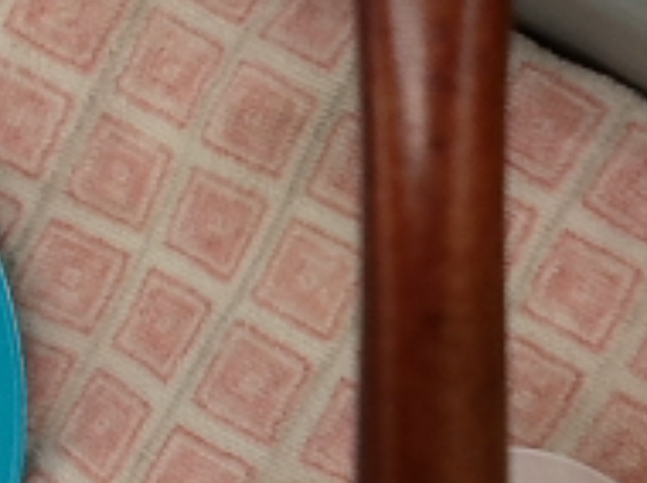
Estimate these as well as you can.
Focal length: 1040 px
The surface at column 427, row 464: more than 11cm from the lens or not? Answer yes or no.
no

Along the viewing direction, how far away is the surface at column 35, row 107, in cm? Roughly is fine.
I'd say 20cm.

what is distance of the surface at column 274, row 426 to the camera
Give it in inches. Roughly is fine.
8in.

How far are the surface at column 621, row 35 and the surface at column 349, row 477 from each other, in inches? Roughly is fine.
roughly 4in

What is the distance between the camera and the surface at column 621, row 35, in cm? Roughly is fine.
17cm from the camera.

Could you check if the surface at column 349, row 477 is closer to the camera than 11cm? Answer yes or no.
no

